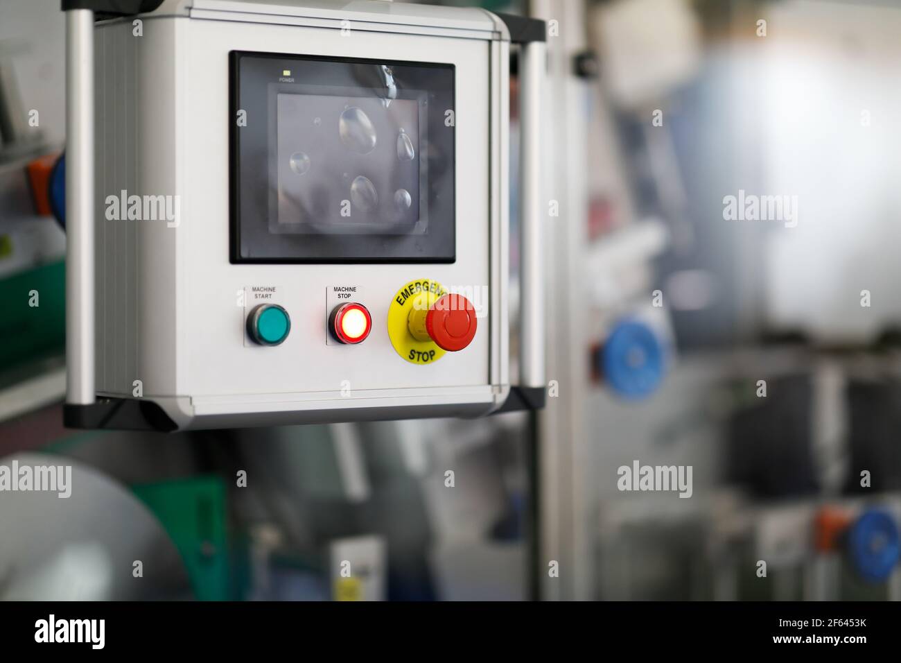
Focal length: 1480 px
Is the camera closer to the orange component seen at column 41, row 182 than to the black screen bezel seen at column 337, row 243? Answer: No
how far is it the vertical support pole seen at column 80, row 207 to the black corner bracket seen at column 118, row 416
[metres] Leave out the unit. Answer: 0.151
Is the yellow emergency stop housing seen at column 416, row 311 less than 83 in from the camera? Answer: Yes
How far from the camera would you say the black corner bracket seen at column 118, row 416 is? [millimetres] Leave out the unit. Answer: 1054
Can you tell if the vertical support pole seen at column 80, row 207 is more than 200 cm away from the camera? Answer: No
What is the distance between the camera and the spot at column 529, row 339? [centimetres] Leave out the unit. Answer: 117.8
